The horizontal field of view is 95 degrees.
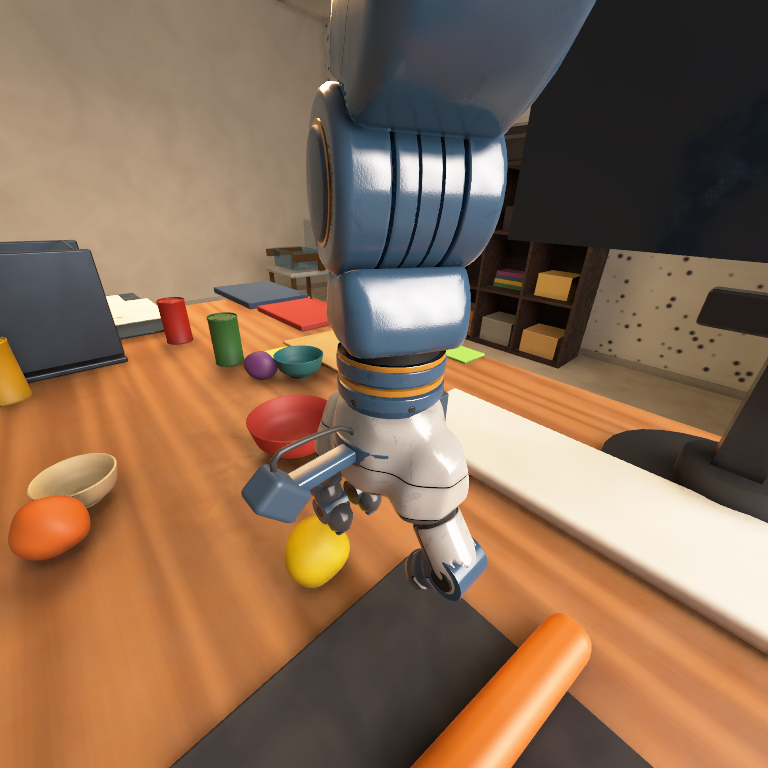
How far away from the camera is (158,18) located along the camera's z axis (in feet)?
9.583

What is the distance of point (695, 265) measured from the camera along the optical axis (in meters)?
2.221

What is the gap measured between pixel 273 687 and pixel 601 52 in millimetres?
651

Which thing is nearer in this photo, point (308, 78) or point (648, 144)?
point (648, 144)

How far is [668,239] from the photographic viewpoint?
14.72 inches

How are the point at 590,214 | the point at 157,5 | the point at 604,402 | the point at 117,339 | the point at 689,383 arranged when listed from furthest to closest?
the point at 157,5 > the point at 689,383 > the point at 117,339 > the point at 604,402 > the point at 590,214

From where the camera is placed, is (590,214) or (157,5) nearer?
(590,214)

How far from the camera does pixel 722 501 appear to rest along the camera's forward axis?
386mm

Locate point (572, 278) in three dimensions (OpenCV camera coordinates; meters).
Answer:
(1.309, -0.732, 2.421)

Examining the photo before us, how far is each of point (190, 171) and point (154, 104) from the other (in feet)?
1.742

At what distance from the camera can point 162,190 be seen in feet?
10.939

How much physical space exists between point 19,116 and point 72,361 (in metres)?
3.454

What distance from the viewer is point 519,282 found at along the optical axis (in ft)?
9.074

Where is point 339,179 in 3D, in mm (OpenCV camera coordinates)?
(-15, -69, 118)

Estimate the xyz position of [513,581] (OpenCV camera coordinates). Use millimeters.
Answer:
(121, 184, 325)

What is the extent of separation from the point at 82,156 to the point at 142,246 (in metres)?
0.755

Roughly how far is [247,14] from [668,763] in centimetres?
508.5

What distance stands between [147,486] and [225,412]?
0.171 metres

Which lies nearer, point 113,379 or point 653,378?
point 113,379

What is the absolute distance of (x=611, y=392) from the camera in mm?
2289

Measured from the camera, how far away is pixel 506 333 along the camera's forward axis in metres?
2.881

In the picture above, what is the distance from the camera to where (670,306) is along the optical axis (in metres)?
2.370

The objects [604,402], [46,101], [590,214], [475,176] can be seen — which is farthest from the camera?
[46,101]
